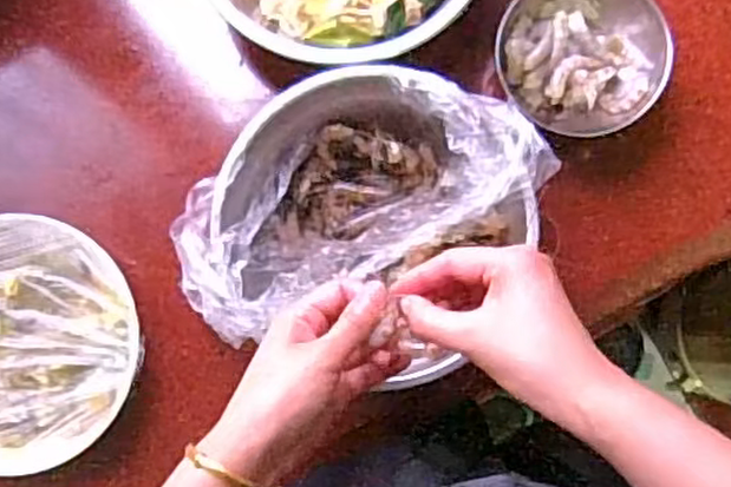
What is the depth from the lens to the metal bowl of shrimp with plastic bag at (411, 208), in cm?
54.0
